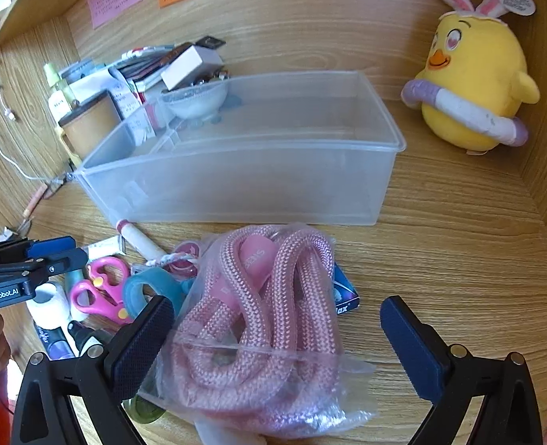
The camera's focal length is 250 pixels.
For this image, determine the depth of the point at (272, 412). (Unit: cm) Leave out the unit.
Answer: 6.9
For this image, determine the depth of the point at (226, 82). (Unit: cm) Leave out the unit.
Answer: 24.6
For this image, determine the depth of the point at (350, 420). (Unit: cm) Leave out the unit.
Answer: 6.3
For this image, determine the depth of the point at (143, 130). (Unit: cm) Leave out the unit.
Answer: 25.1
For this image, determine the depth of the point at (414, 282). (Unit: cm) Leave out the unit.
Answer: 14.0
For this image, determine the depth of the point at (397, 334). (Unit: cm) Leave out the unit.
Answer: 8.3
The point at (385, 396) — depth, in cm? Leave out the unit.
Answer: 9.8
